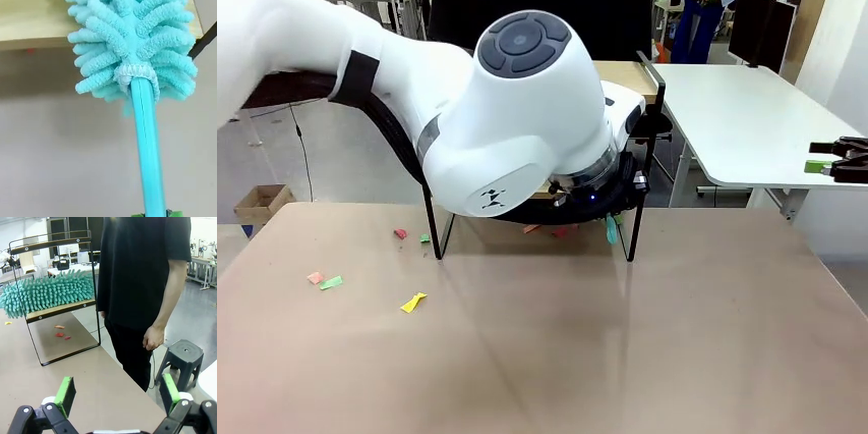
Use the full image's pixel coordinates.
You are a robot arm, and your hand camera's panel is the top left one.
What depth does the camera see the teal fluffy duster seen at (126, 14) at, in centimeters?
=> 13.9
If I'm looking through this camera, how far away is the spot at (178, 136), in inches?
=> 15.0
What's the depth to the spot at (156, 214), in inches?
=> 4.7
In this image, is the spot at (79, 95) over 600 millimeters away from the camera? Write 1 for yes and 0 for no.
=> 0
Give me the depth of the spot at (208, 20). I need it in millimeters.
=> 452
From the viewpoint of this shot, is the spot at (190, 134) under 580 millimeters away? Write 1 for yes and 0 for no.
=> 1
